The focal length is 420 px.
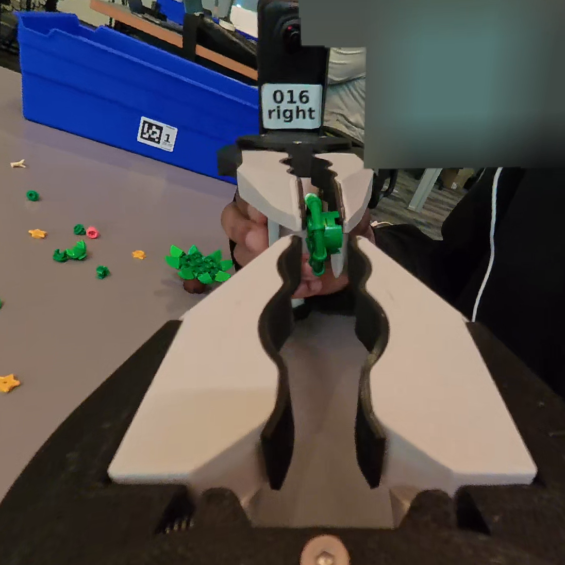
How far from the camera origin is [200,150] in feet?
1.733

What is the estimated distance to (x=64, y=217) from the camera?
34.8cm

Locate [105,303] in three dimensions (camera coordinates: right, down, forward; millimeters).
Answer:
(-107, 13, 275)

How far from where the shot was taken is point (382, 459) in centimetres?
7.1

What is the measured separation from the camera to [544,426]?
6.6 cm

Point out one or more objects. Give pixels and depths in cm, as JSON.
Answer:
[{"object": "blue bin", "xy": [115, 89], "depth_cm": 48.1}]

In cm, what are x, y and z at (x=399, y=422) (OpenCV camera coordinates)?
(2.1, 2.4, 7.0)

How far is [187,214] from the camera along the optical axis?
0.430 meters

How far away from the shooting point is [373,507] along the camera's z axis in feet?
0.677

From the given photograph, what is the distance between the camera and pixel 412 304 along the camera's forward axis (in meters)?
0.097

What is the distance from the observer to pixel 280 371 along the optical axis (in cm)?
8.2

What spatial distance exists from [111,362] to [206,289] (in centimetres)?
10.5
